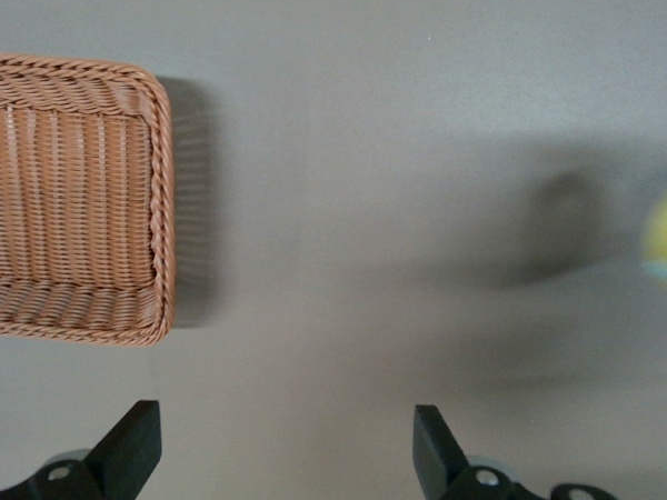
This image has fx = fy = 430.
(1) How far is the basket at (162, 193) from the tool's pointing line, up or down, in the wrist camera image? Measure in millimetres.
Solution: 104 mm up.
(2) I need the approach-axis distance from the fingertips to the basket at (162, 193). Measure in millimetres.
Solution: About 208 mm.
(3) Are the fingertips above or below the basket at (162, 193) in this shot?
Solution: Below.
